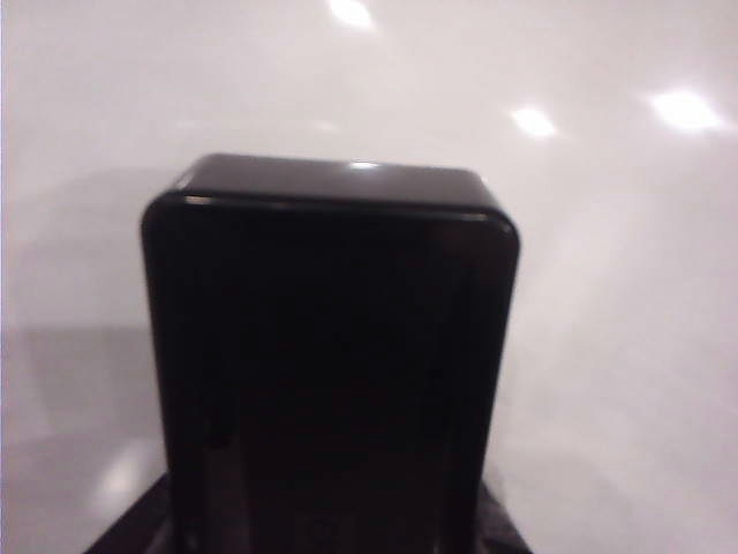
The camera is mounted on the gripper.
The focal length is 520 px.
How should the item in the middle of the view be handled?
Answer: Grip it gently but firmly by its sides, since its glossy surface may be slippery and could scratch.
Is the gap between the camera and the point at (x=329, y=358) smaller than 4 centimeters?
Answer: No.
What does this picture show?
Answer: A glossy black box-shaped object with rounded corners is seen close up in front of a shiny whitish surface with bright light reflections.
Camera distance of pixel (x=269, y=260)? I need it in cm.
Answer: 6.9
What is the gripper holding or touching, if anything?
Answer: Possibly the glossy black object, but contact isn't clear
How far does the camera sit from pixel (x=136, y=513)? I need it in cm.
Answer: 8.1
